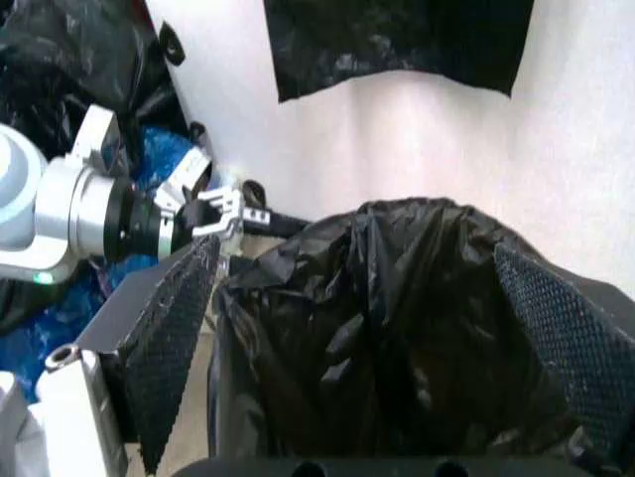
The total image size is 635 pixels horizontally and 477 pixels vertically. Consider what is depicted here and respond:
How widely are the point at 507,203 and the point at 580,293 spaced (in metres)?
0.440

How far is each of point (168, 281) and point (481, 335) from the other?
29.5 cm

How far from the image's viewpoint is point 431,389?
34.3cm

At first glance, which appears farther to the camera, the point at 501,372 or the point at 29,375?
the point at 29,375

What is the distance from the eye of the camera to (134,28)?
64.2cm

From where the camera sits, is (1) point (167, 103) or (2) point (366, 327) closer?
(2) point (366, 327)

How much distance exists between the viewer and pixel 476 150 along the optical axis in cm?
45.1

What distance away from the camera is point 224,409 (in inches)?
8.28

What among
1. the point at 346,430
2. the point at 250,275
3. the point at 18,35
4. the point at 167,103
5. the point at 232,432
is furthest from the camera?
the point at 167,103

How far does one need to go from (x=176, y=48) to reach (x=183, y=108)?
0.115m

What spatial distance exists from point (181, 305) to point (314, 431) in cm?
26.5

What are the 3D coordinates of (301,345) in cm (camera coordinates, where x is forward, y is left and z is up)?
(30.5, 1.2, -7.6)

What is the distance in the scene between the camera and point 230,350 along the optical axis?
238 mm

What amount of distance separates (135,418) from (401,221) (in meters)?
0.262

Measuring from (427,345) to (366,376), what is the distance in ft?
0.224

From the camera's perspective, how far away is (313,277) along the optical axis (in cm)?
29.9

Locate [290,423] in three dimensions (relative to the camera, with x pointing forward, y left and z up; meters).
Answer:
(0.292, 0.022, -0.126)

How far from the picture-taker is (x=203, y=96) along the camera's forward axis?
0.710m

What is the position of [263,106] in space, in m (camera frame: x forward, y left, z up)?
(0.629, 0.099, 0.194)

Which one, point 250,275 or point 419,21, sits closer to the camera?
point 250,275

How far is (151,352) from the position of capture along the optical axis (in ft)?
0.250

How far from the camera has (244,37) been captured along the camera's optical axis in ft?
1.870

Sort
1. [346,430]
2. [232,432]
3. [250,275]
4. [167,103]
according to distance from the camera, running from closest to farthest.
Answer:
1. [232,432]
2. [250,275]
3. [346,430]
4. [167,103]
